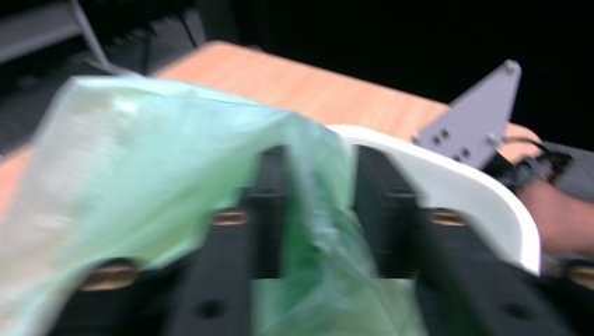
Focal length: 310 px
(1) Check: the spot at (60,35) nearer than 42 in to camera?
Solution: no
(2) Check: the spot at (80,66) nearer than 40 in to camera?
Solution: no
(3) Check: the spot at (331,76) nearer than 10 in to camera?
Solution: no
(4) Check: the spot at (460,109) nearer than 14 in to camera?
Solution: yes
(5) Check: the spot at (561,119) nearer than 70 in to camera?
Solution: yes
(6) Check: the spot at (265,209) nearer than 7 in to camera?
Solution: yes
